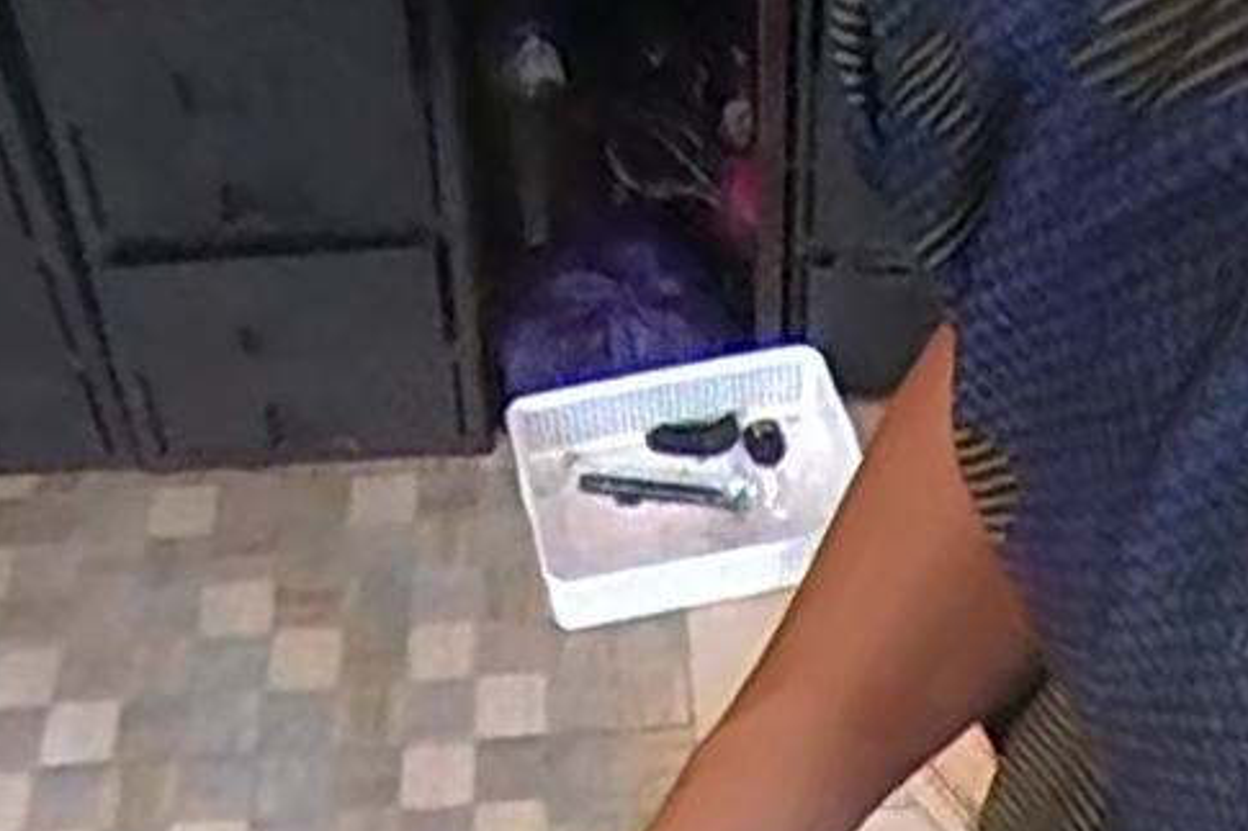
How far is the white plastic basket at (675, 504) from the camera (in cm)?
182.4
